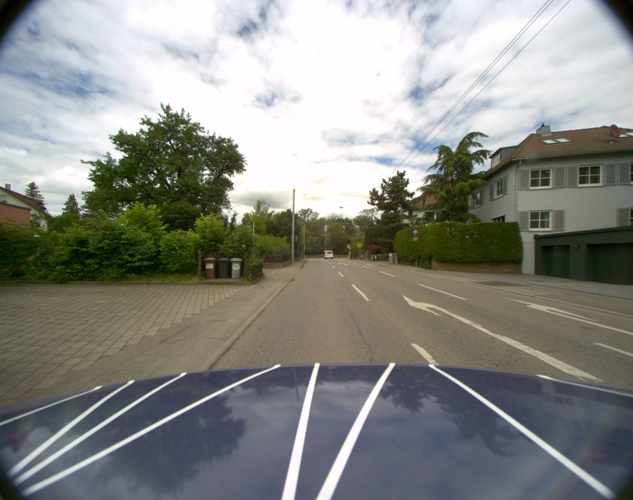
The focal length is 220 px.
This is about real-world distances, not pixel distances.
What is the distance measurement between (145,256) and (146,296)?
6.69 ft

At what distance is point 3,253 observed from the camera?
22.5 ft

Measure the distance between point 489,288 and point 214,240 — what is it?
12177mm

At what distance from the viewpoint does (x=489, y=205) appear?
63.8ft

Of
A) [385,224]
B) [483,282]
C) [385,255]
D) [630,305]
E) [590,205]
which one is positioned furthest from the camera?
[385,255]

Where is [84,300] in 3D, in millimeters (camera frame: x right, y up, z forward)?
(-6451, -1319, 6158)

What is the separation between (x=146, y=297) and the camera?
7.03 meters

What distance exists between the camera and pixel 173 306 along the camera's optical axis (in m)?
6.24

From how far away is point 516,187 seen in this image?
15.9 m

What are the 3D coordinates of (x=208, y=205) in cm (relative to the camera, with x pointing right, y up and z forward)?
(-807, 347, 1640)

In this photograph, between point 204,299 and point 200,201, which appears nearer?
point 204,299

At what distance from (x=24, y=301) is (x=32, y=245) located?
9.06 feet

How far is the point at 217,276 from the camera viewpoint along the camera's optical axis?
10015 mm

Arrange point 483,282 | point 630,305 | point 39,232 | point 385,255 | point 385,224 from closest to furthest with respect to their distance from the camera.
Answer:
point 630,305 < point 39,232 < point 483,282 < point 385,224 < point 385,255

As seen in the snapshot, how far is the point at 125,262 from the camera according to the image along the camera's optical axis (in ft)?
25.3

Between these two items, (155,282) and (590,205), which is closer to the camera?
(155,282)

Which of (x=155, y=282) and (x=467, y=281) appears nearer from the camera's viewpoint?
(x=155, y=282)

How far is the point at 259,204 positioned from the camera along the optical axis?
64838 millimetres

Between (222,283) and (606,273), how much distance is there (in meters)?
18.4

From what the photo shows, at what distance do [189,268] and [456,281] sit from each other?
13221 mm

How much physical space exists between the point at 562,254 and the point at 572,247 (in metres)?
1.25

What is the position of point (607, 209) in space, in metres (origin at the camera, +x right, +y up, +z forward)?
(19.04, 2.84, 14.60)

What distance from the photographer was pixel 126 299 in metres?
6.59
